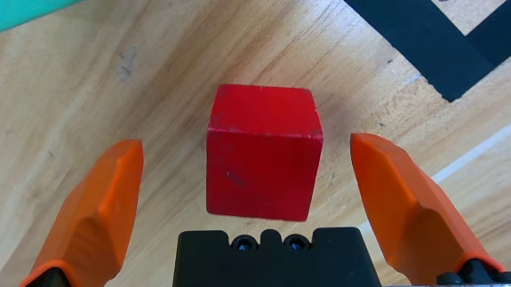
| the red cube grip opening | 4 cm |
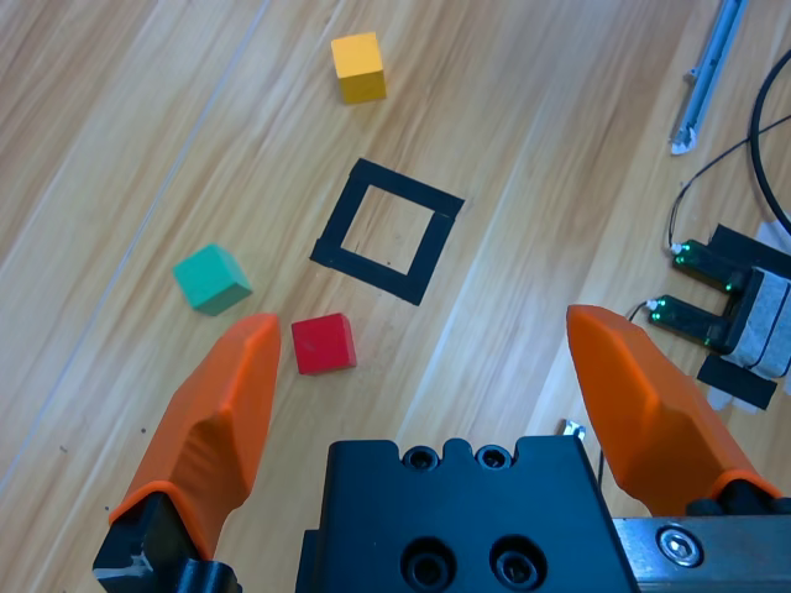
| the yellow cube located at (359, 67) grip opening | 4 cm |
